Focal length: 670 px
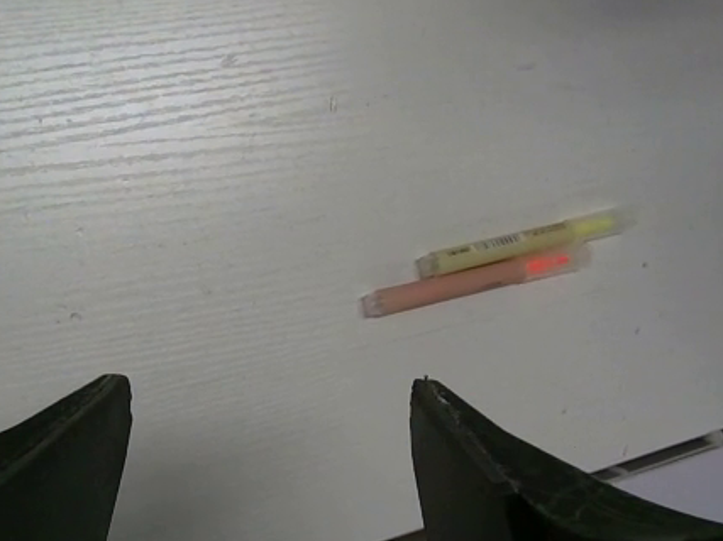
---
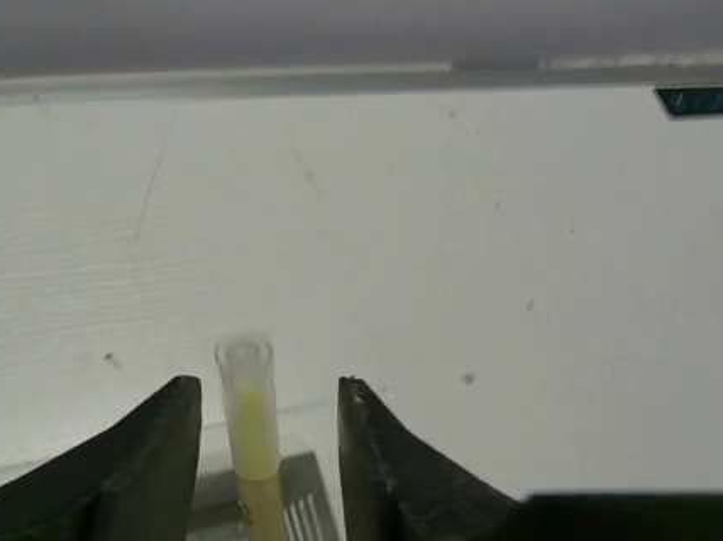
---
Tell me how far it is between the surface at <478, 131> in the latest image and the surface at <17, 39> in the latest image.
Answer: 0.315 metres.
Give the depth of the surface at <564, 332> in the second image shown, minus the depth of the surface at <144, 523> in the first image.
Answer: 0.176 metres.
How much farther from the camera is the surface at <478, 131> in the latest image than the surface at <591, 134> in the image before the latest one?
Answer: 0.154 metres.
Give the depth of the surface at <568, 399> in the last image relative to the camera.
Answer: 0.419 metres.
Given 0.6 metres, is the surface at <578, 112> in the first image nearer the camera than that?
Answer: Yes.
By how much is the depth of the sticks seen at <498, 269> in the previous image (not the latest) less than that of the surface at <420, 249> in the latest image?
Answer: 0.116 metres.
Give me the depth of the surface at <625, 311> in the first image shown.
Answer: 0.361 metres.
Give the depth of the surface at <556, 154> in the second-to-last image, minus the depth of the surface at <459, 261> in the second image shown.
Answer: -0.099 metres.
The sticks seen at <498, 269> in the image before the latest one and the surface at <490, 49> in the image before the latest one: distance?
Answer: 0.104 metres.
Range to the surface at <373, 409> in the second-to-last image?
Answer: 0.306 metres.
